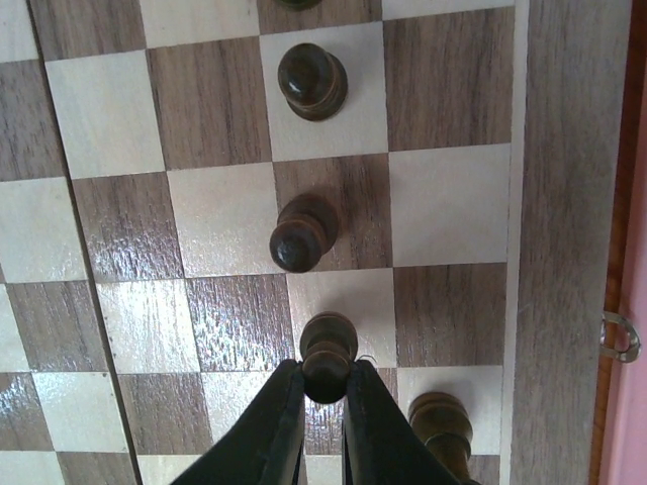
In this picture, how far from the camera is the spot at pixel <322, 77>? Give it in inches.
Somewhere near 2.9 inches.

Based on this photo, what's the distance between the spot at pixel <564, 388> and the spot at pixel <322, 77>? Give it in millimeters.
Somewhere around 107 millimeters.

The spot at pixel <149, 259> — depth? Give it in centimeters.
Close to 11.3 centimeters.

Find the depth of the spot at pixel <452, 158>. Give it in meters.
Its depth is about 0.099 meters.

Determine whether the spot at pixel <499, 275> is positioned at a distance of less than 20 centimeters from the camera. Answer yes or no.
Yes.

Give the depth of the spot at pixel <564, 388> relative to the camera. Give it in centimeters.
The camera is 11.1 centimeters from the spot at pixel <564, 388>.

